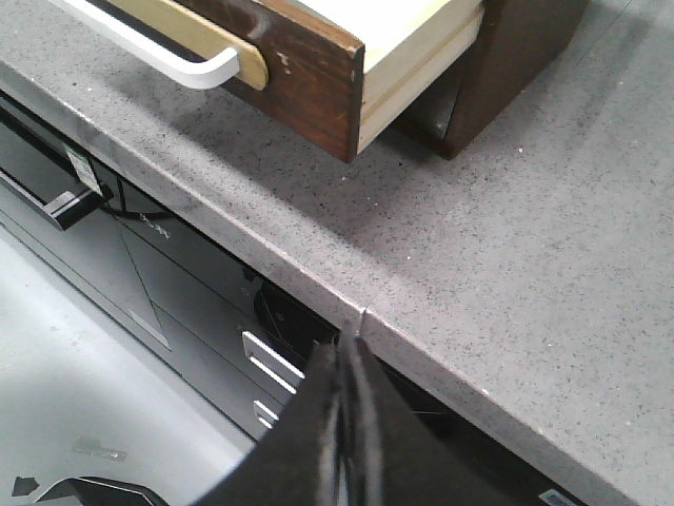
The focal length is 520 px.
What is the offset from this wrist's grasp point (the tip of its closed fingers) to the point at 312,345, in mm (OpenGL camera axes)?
(-24, -70, -392)

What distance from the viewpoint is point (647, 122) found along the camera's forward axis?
51.2cm

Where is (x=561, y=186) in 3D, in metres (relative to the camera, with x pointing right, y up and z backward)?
(0.198, 0.047, -0.453)

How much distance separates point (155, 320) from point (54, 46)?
0.562m

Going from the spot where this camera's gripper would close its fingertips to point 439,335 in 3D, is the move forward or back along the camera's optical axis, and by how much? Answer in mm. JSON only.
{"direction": "forward", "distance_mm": 242}

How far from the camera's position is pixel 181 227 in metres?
0.525

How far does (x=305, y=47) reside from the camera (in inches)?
10.44

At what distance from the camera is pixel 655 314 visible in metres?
0.381

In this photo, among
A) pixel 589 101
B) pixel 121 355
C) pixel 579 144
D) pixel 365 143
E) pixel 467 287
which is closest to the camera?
pixel 365 143

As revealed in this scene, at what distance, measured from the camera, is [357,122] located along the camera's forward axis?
11.34 inches

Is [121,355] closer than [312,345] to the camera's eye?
No

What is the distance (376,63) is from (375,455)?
0.751ft

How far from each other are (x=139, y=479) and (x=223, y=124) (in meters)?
0.939

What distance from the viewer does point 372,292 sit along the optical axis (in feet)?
1.233

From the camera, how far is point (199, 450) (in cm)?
115.2

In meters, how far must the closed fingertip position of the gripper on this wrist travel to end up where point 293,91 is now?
0.215

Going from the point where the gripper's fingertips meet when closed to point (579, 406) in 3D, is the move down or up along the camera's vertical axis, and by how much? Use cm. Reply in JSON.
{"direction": "down", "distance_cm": 7.4}

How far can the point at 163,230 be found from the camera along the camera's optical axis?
56.8 centimetres

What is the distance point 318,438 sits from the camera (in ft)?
0.251

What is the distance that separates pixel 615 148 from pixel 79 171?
570 mm

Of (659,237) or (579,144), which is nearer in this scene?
(659,237)

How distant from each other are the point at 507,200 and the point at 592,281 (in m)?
0.092

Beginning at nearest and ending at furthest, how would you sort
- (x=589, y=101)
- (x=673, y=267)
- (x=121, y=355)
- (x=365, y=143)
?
(x=365, y=143), (x=673, y=267), (x=589, y=101), (x=121, y=355)

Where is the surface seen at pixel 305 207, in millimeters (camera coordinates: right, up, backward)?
(-23, 27, -419)

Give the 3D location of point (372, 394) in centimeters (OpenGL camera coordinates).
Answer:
(0.7, -2.6, -8.8)

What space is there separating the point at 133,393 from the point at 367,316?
40.27 inches
